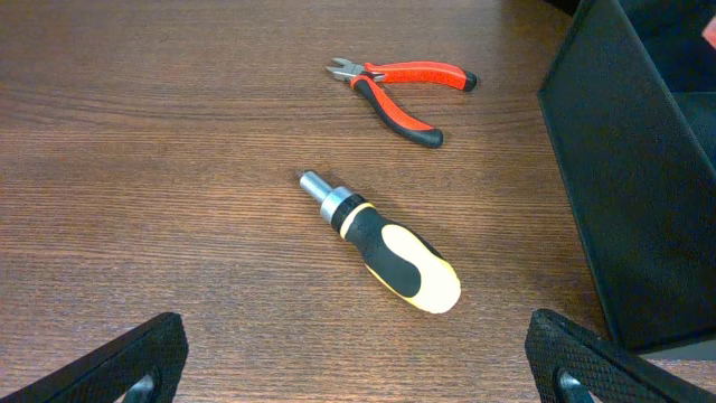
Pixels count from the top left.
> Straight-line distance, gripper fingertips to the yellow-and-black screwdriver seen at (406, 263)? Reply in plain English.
Estimated at 3.2 in.
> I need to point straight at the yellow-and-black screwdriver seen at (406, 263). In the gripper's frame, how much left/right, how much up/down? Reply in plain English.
It's 0.9 in right and 1.2 in down.
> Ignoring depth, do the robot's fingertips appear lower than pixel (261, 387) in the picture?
No.
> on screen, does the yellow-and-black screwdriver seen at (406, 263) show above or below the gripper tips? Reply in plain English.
In the image, the yellow-and-black screwdriver seen at (406, 263) is above the gripper tips.
